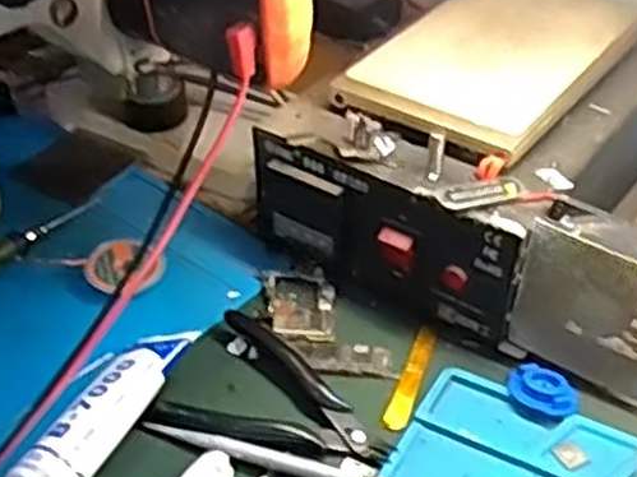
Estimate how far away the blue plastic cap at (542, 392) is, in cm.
45.4
